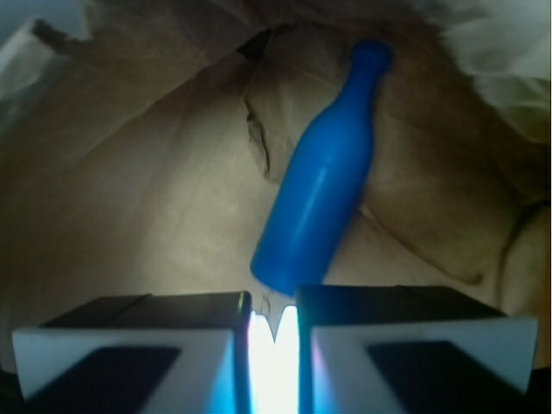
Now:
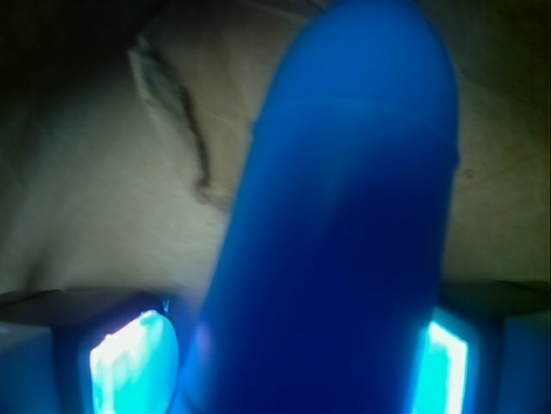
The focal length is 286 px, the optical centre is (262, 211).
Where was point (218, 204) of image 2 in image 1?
[272, 181]
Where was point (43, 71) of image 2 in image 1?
[185, 106]
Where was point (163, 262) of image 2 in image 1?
[246, 205]
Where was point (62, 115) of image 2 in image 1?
[194, 129]
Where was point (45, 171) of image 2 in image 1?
[186, 157]
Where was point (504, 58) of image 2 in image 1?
[435, 111]
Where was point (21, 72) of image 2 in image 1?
[174, 107]
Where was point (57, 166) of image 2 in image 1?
[192, 155]
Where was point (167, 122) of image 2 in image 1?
[249, 137]
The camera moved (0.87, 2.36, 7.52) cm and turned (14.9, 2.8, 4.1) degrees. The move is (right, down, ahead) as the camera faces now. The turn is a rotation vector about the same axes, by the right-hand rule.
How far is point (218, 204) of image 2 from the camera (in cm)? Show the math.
Same point in image 1: (272, 181)
Lens distortion: small
Corrected for the turn = (272, 181) rotated by (-14.9, -2.8, -4.1) degrees = (258, 256)
Disparity in y = 256 − 204 = 52 px
Pixels from centre = 256 − 211 = 45 px
Depth = (focal length × move down − pixels from centre × move ahead) / disparity = (286 × 2.36 − 45 × 7.52) / 52 = (674.96 − 338.4) / 52 = 336.56 / 52 = 6.5 cm
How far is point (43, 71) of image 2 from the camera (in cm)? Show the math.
Same point in image 1: (185, 106)
Lens distortion: too large to triangulate
Depth by eye ≈ 6.5 cm
